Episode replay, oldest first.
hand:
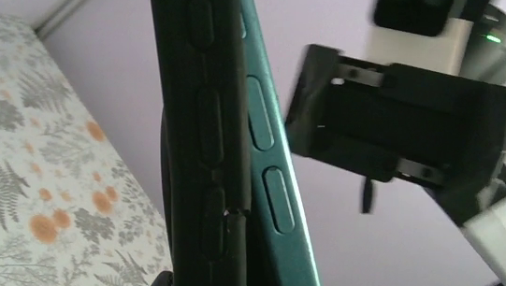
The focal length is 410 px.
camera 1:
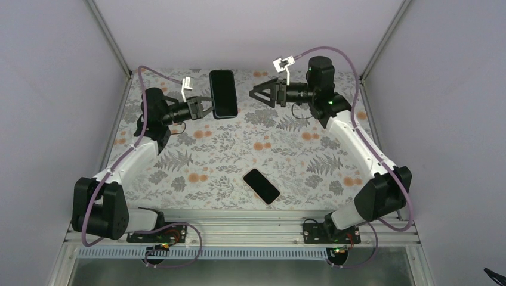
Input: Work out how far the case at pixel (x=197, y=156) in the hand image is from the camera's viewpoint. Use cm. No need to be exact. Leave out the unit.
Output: 6
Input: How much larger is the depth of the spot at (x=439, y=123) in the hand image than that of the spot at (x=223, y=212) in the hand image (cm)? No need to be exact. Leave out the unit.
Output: 18
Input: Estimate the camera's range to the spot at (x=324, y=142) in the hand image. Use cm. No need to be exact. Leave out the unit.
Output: 26
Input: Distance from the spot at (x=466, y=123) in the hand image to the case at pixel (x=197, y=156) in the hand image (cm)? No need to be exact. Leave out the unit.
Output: 21
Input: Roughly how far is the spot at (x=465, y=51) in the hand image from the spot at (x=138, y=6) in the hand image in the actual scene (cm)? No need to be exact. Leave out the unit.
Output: 66
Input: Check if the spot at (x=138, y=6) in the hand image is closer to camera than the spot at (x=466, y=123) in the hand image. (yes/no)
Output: no
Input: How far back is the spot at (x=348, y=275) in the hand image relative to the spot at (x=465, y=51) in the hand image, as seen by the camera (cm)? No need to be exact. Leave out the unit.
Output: 54
